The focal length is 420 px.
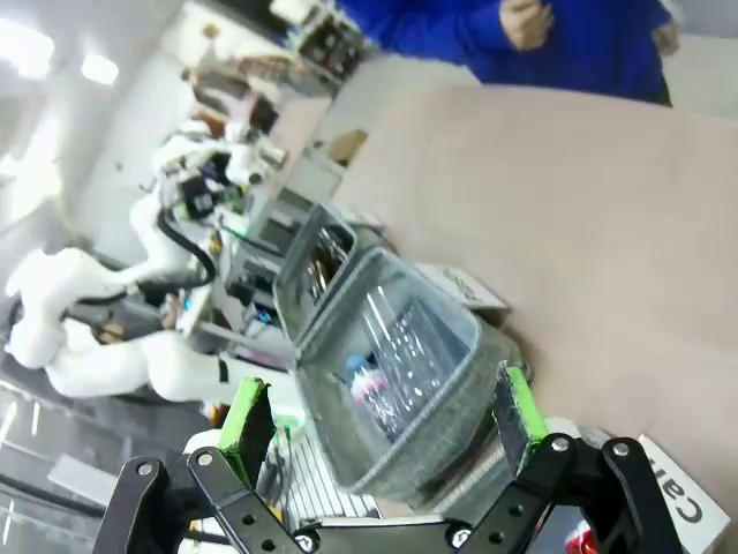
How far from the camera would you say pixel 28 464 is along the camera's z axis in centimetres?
256.1

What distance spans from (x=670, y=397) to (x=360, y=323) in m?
0.444

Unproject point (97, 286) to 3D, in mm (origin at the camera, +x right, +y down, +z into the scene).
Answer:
(-602, 3, 798)

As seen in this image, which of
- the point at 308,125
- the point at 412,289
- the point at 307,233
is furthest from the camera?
the point at 308,125

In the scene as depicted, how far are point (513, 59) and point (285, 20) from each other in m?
5.779

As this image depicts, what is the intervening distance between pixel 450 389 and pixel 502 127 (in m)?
0.425

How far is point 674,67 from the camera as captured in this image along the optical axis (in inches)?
45.77

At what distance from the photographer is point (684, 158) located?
1.069 feet

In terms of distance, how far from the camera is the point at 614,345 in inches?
13.30

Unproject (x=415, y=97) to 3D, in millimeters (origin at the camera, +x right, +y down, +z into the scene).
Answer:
(102, -416, 868)

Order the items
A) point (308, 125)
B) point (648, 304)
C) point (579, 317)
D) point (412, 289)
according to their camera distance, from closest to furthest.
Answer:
point (648, 304), point (579, 317), point (412, 289), point (308, 125)

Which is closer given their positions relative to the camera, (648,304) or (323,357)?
(648,304)

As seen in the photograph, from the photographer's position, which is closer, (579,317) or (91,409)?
(579,317)

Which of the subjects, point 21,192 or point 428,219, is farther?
point 21,192

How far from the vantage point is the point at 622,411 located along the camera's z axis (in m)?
0.306

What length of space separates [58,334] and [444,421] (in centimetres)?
84.4

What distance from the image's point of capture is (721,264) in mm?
270

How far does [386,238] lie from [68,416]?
4245 mm

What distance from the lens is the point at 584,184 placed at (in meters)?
0.431

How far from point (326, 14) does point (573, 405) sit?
6215 millimetres

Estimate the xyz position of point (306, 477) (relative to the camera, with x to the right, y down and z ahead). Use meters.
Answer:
(-0.146, 0.440, 0.895)

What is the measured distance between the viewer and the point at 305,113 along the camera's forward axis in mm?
2336

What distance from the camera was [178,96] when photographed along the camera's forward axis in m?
4.663
